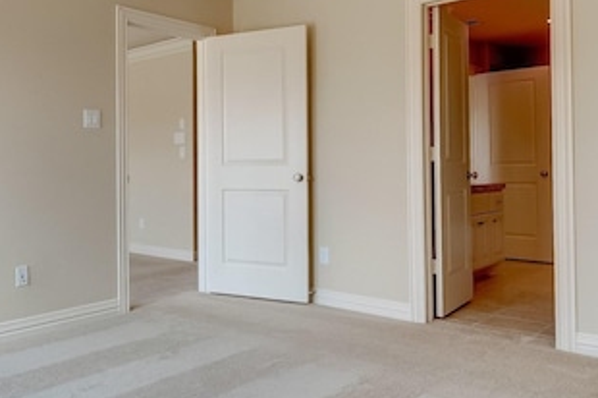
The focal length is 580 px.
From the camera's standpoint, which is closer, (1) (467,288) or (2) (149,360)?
(2) (149,360)

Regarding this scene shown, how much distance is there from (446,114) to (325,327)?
1614 mm

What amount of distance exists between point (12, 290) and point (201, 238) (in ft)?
5.32

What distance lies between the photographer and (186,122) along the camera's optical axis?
6021 millimetres

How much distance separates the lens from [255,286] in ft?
14.6

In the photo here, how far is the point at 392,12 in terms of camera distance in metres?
3.92

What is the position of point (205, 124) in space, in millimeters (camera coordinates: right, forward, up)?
(-747, 4479, 589)

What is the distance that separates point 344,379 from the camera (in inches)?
113

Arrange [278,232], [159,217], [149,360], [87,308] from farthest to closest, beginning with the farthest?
[159,217] → [278,232] → [87,308] → [149,360]

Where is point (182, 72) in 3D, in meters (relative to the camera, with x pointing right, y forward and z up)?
(-1.26, 6.02, 1.36)

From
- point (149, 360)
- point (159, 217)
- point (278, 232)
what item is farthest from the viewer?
point (159, 217)

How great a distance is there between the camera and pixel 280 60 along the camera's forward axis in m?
4.24

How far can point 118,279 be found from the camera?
3855mm

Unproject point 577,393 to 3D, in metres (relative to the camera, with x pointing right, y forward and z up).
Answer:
(1.15, 2.89, -0.81)

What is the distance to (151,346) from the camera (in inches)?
125

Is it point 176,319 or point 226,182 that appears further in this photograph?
point 226,182

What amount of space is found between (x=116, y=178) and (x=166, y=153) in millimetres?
2465

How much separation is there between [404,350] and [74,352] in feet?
5.77

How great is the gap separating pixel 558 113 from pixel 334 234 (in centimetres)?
161

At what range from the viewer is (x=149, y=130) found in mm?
6374

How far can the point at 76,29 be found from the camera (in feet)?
11.3

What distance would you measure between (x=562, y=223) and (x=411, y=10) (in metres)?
1.52

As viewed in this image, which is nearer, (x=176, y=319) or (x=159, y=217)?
(x=176, y=319)
